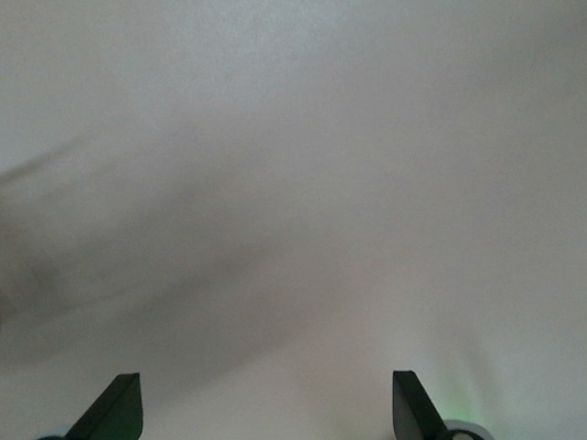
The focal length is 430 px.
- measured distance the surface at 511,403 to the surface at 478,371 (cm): 9
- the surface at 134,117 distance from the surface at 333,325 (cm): 36
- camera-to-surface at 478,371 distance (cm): 63
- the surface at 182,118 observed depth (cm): 46
